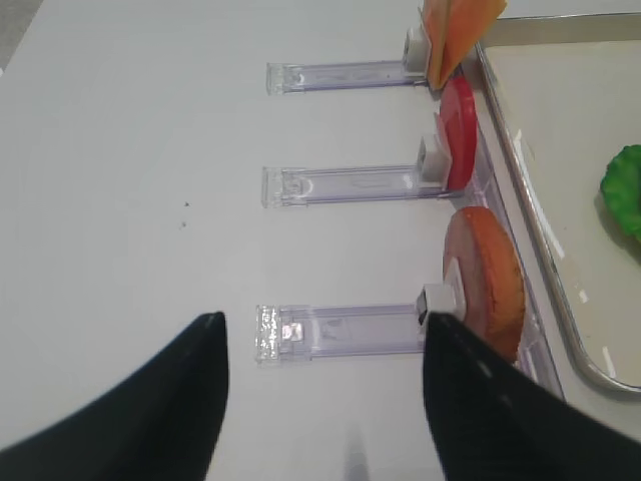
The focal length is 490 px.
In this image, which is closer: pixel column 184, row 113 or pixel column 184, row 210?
pixel column 184, row 210

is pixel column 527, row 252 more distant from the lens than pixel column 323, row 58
no

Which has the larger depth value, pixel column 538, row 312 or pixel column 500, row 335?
pixel column 538, row 312

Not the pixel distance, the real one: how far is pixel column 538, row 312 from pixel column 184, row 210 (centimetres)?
26.1

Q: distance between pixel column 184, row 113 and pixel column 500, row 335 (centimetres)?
33.0

